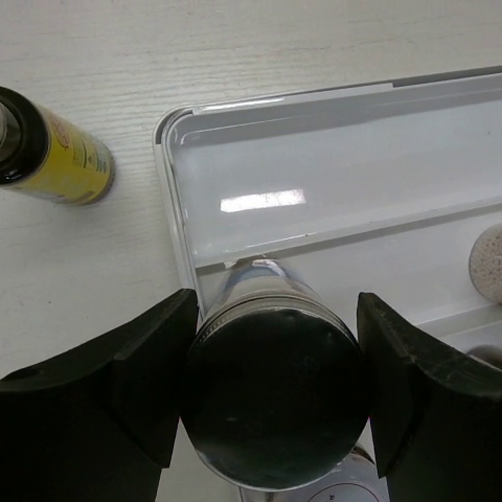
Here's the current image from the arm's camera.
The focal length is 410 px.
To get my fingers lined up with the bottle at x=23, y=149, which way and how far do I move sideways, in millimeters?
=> left 90 mm
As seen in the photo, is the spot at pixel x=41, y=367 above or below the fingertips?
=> below
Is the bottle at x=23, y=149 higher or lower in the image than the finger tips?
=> higher
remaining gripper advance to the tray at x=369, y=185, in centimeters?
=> roughly 13.3 cm
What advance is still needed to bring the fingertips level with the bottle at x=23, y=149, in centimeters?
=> roughly 3.8 cm
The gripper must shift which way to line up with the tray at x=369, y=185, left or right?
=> right
